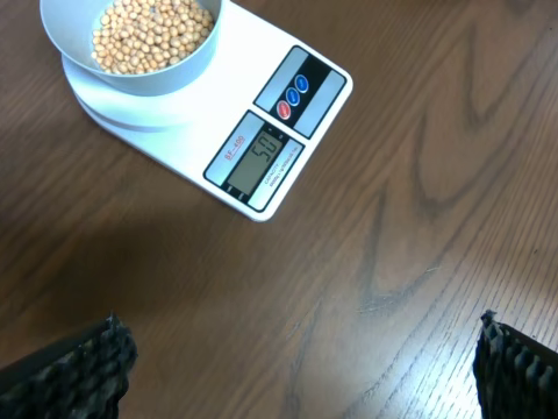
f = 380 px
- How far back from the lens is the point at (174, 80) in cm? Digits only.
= 27.3
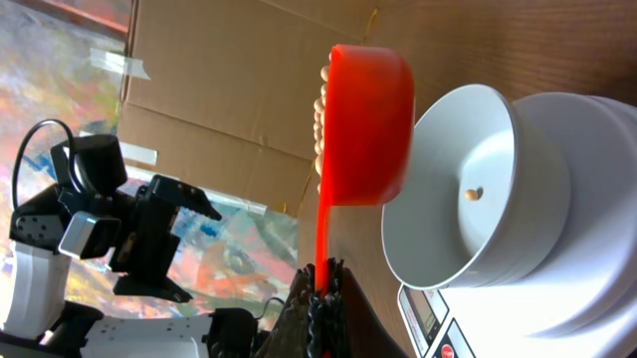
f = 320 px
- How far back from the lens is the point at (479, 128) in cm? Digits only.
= 20.6
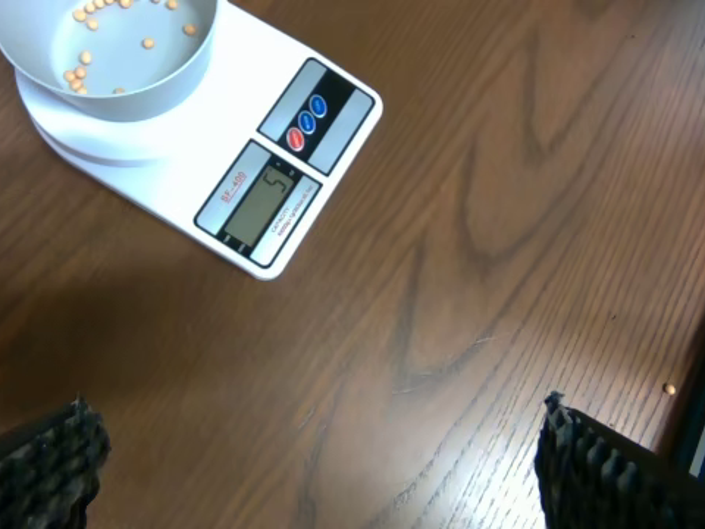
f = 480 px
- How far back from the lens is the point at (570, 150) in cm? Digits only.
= 35.8
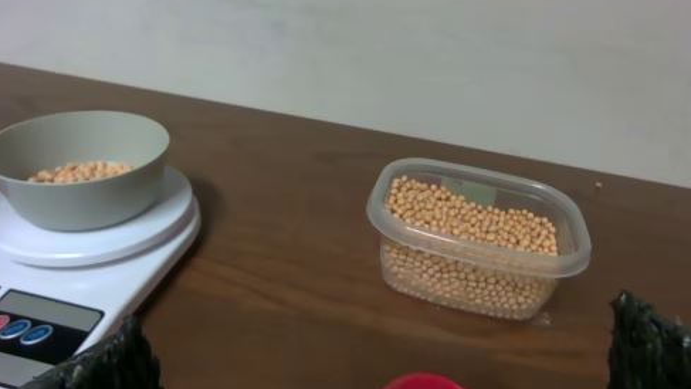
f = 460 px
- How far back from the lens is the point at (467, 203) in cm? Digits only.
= 38.3
